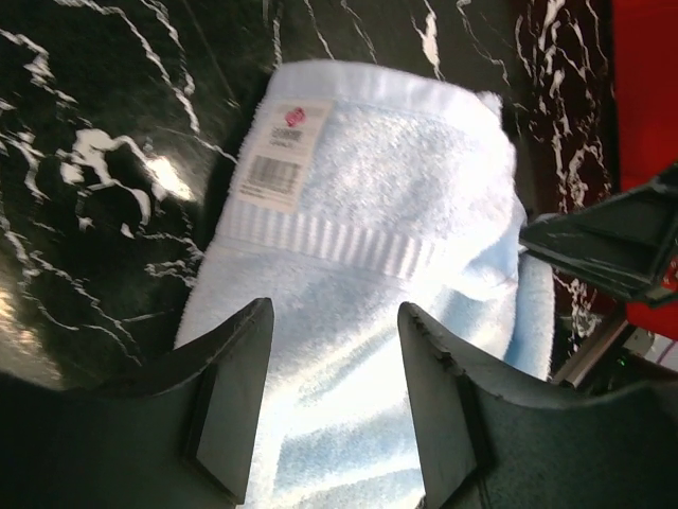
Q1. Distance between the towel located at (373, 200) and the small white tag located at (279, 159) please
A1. about 3.9 centimeters

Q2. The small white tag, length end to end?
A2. about 4.3 centimeters

